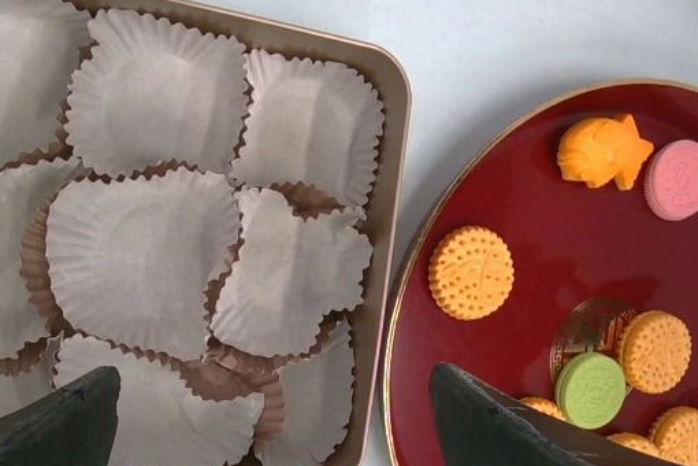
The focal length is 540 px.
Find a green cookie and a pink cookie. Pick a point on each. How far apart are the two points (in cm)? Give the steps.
Green cookie: at (590, 391), depth ≈ 30.7 cm
Pink cookie: at (678, 187), depth ≈ 30.6 cm
Difference across the image ≈ 12.9 cm
Depth difference = 30.7 - 30.6 = 0.1 cm
Distance = √(difference across the image² + depth difference²) = √(12.9² + 0.1²) = 12.9 cm
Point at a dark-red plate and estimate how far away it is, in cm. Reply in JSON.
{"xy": [596, 258], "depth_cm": 30.5}
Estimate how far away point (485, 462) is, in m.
0.110
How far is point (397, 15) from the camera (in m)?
0.263
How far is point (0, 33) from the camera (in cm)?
21.0
